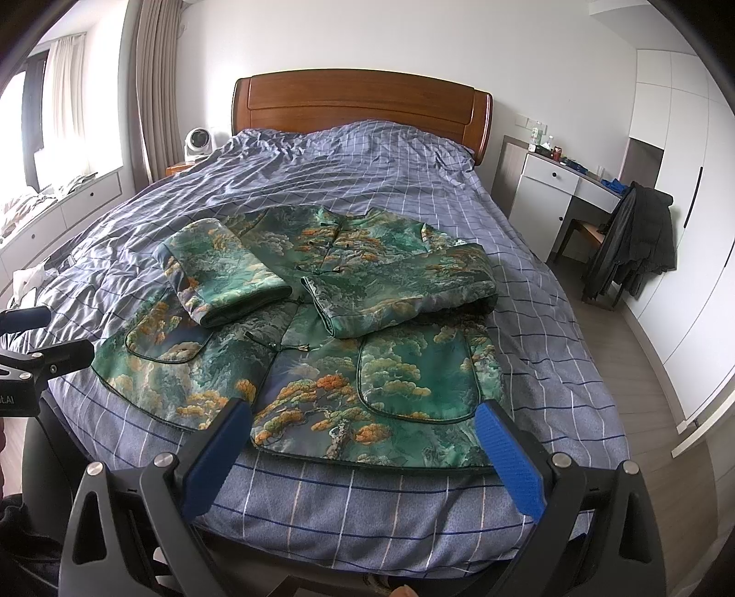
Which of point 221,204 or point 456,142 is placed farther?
point 456,142

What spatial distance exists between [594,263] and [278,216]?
2.038 metres

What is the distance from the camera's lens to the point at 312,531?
0.207 m

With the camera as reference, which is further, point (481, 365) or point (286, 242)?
point (286, 242)

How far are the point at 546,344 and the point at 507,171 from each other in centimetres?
178.9

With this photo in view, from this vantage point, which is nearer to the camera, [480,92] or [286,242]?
[286,242]

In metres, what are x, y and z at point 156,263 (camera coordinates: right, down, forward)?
(-0.445, -0.109, 0.486)

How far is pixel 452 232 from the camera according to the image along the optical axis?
66.6 cm

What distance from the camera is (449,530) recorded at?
0.693ft

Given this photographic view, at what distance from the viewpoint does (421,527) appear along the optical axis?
21.4 cm

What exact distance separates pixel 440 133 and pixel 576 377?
1.864 meters

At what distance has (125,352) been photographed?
27.4 centimetres

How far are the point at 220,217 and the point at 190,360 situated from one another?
499 millimetres

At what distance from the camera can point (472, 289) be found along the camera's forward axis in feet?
1.205

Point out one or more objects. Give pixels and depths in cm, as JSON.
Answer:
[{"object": "chair", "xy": [590, 231], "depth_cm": 155.4}, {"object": "bed", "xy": [322, 505], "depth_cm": 22.4}, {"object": "wooden headboard", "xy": [363, 97], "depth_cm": 151.1}]

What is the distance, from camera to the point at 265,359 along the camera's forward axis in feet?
0.987

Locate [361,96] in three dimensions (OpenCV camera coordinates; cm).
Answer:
(-0.5, -148.1, 150.9)

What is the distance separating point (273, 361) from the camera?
30.5cm
